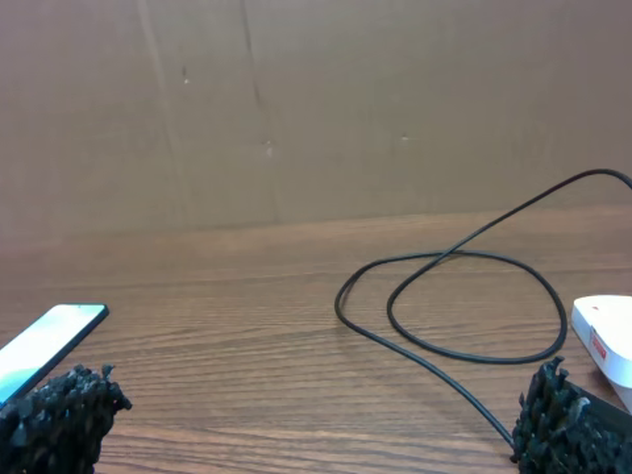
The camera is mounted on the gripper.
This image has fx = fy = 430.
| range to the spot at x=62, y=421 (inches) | 3 |
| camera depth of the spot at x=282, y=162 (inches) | 24 |
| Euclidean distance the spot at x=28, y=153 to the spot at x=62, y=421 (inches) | 29 |
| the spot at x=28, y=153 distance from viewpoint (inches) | 26 |
